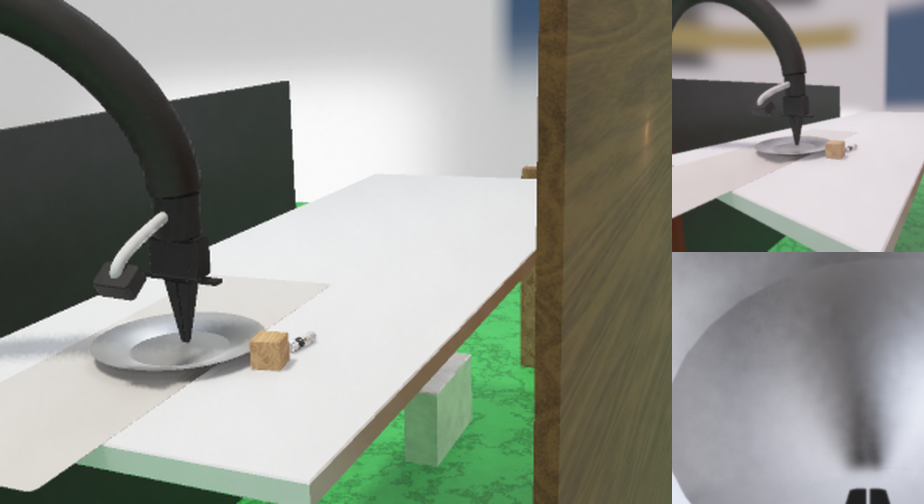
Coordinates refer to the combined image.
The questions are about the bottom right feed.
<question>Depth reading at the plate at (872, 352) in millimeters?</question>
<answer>126</answer>
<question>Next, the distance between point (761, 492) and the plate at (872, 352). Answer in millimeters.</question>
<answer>62</answer>
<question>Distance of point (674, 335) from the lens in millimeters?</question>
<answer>127</answer>
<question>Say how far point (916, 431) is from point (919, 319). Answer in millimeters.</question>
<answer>36</answer>
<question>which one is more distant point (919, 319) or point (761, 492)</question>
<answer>point (761, 492)</answer>
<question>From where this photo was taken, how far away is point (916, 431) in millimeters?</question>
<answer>140</answer>
